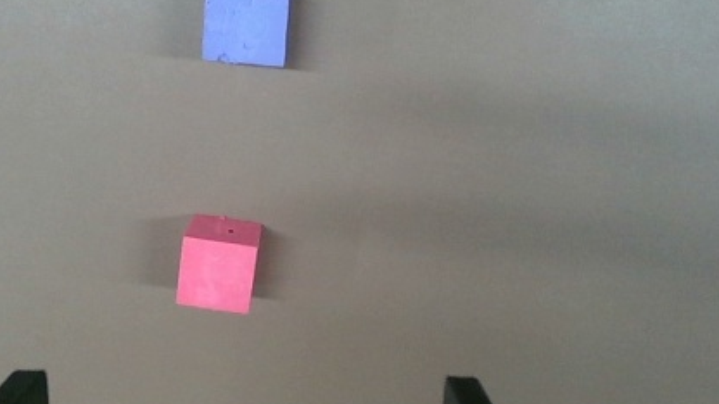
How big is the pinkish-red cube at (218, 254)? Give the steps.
Real span ~ 8.1 cm
Opposite edges: (210, 310), (225, 216)
Span in the image = sqrt((225 - 210)**2 + (310 - 216)**2) = 95 px
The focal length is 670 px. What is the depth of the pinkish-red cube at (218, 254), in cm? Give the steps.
Distance = focal length * real span / span in the image = 670 * 8.1 / 95 = 57.1 cm
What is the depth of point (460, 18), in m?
0.552
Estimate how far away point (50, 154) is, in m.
0.580
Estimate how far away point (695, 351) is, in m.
0.617
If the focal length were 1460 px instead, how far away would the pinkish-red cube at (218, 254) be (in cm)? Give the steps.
Distance = focal length * real span / span in the image = 1460 * 8.1 / 95 = 124.5 cm
